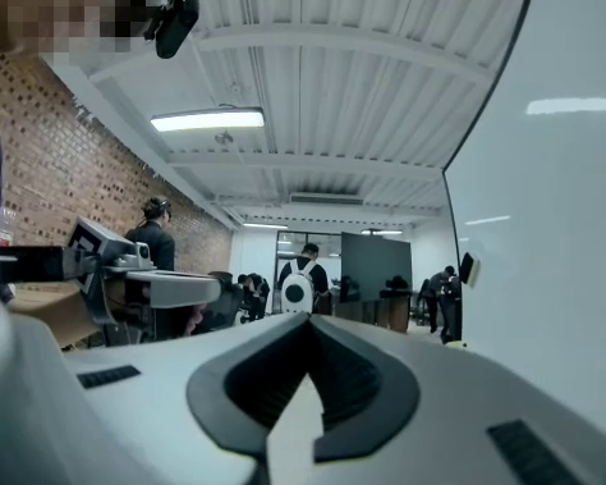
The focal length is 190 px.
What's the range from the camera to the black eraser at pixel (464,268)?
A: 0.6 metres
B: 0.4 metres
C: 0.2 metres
A
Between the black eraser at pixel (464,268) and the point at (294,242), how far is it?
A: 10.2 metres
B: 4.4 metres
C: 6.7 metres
B
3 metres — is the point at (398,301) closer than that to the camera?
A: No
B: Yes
B
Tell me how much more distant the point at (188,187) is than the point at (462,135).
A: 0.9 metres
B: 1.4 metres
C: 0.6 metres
B
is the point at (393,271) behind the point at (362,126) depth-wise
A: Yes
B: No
A
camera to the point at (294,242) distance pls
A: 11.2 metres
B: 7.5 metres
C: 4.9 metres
C
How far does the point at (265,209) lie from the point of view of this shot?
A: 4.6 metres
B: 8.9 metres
A
